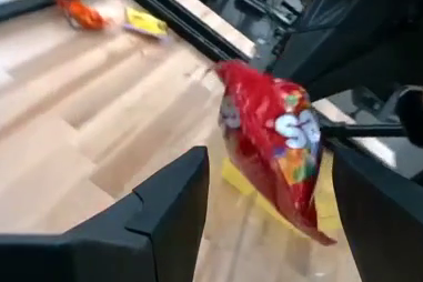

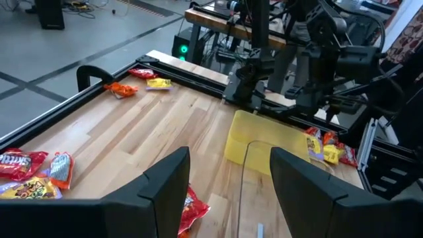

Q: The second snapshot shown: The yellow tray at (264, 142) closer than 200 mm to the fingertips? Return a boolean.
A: false
